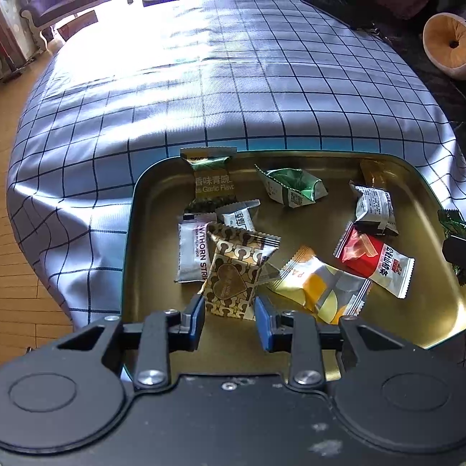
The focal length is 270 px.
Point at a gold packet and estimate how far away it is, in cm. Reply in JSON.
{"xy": [215, 186], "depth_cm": 24.0}
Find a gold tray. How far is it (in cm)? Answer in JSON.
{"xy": [438, 308], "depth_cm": 19.9}
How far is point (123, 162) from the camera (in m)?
0.26
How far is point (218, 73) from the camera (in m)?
0.30
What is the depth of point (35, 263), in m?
0.27
